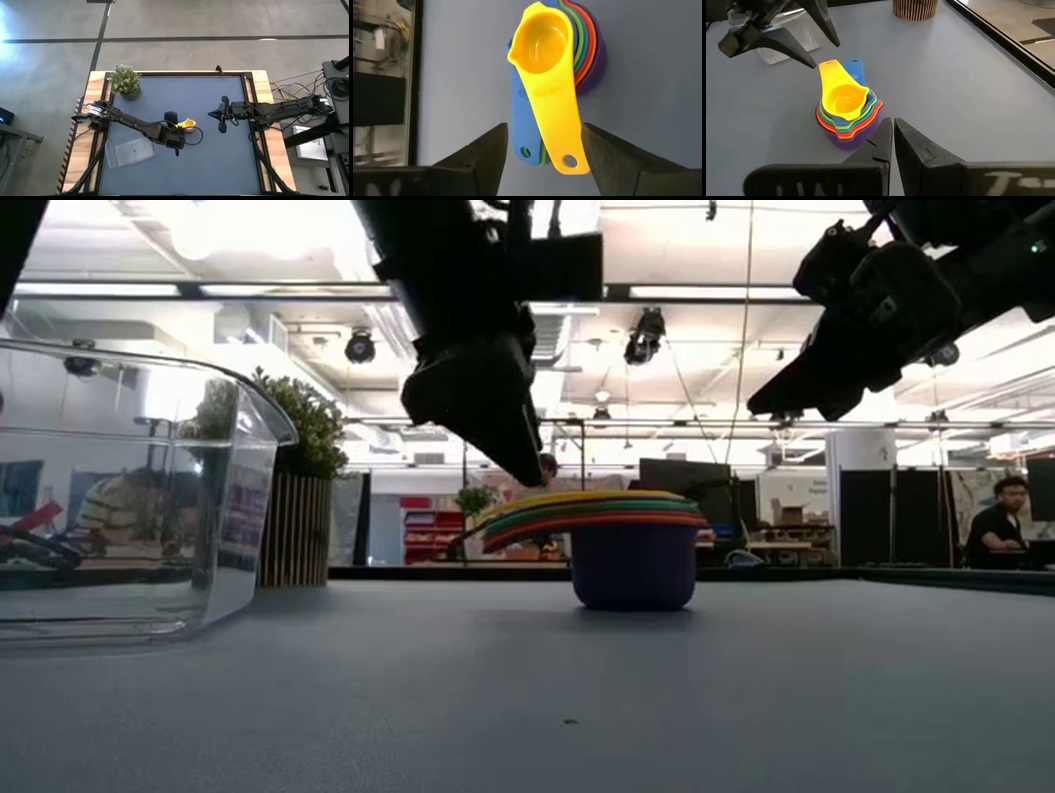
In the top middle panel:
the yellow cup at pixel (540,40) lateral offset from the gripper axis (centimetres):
0.1 to the left
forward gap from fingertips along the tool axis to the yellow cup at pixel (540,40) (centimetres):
4.9
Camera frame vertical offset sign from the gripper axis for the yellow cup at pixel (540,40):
up
